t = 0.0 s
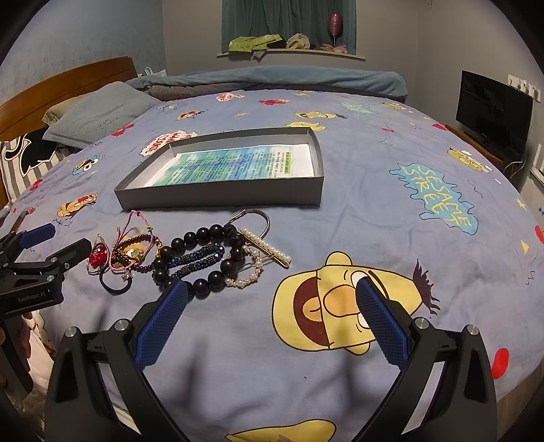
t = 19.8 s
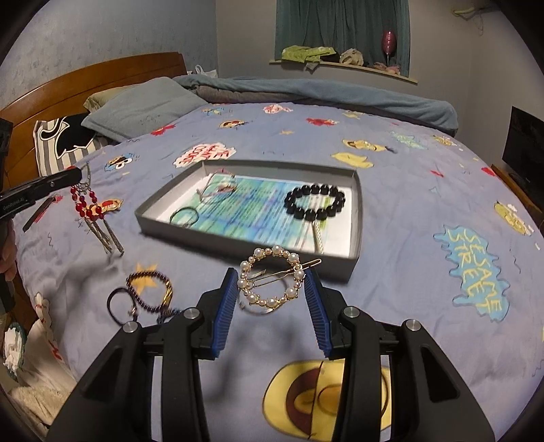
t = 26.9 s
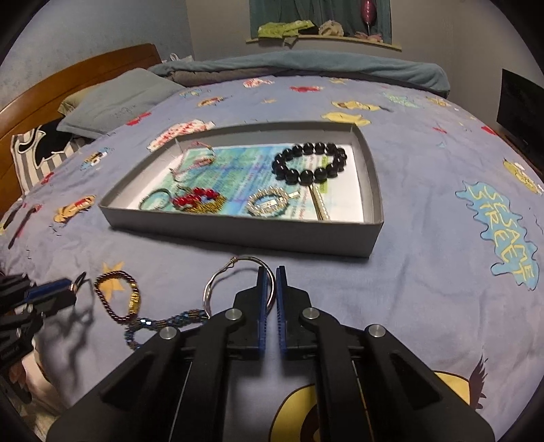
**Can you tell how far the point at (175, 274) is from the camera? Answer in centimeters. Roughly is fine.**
15 centimeters

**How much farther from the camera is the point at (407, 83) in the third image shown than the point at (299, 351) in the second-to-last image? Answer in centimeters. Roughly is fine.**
57 centimeters

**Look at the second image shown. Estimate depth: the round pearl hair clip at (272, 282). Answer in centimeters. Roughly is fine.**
20 centimeters

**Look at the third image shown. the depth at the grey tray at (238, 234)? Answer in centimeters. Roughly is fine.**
15 centimeters

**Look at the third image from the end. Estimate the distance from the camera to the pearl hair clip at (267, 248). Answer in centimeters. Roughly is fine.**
19 centimeters

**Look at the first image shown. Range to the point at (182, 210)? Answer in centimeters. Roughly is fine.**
25 centimeters

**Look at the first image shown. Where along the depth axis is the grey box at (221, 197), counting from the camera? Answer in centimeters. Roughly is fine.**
23 centimeters

